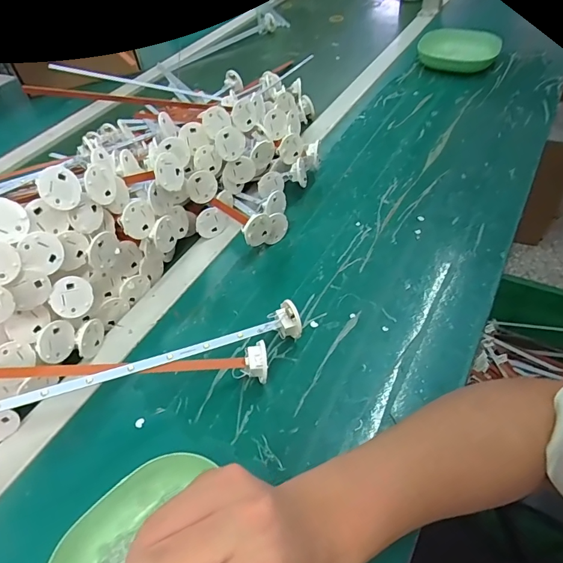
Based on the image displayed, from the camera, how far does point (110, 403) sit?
0.38 m

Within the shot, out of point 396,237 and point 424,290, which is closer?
point 424,290

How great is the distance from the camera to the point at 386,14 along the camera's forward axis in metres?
0.97

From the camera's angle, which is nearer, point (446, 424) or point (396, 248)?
point (446, 424)

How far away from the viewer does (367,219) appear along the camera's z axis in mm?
518

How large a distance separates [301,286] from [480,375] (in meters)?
0.59

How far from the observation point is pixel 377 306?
1.427ft

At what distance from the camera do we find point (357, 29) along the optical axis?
35.15 inches

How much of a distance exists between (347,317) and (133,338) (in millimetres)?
223

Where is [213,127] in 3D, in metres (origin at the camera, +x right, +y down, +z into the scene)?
(-0.081, -0.184, 0.498)

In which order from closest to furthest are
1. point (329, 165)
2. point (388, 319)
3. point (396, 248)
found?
point (388, 319) < point (396, 248) < point (329, 165)

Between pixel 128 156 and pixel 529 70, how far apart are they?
25.24 inches

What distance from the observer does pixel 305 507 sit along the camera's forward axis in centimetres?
23.1

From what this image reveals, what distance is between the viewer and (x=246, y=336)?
0.40 m

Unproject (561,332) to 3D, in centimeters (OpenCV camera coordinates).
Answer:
(60.6, 11.1, 90.2)

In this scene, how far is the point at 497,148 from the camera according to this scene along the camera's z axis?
56.2 centimetres

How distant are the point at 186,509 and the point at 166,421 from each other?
0.19 metres

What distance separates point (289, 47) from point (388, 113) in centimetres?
37.5

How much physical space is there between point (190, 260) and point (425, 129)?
1.310 ft

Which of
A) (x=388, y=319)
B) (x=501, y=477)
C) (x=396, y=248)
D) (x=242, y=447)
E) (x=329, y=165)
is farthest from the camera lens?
(x=329, y=165)

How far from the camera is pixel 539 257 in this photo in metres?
1.28

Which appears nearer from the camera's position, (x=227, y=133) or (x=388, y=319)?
(x=388, y=319)

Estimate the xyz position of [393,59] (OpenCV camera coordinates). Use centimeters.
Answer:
(20.3, -40.3, 75.8)
